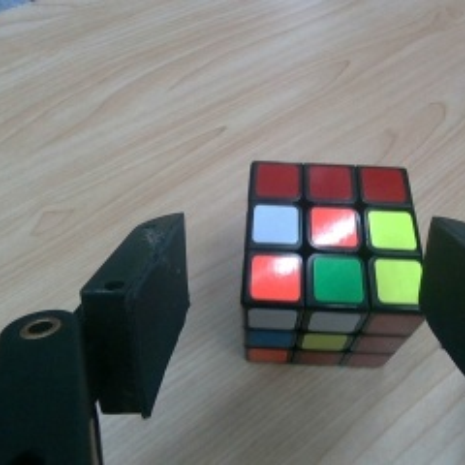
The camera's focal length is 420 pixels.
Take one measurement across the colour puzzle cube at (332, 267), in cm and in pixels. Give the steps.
Actual size ≈ 7.3 cm
Opposite edges: (328, 362), (337, 165)
Size in the image = √((337 - 328)² + (362 - 165)²) = 197 px
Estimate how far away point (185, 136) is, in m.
0.233
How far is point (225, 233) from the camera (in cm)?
19.9
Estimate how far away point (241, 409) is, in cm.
15.8
